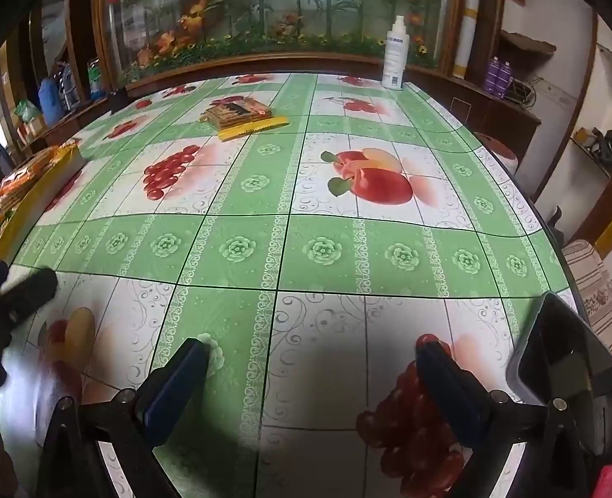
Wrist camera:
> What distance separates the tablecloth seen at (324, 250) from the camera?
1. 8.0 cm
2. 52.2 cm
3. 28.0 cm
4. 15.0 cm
4. 15.0 cm
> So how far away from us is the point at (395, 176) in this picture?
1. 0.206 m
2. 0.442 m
1. 0.206 m
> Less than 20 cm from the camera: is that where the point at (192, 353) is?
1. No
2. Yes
2. Yes
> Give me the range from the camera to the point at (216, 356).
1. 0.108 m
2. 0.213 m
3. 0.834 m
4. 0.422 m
1. 0.108 m
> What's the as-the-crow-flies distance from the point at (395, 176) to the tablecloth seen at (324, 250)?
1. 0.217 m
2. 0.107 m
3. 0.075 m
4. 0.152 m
2. 0.107 m
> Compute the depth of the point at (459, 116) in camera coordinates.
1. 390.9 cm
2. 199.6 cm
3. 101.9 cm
3. 101.9 cm
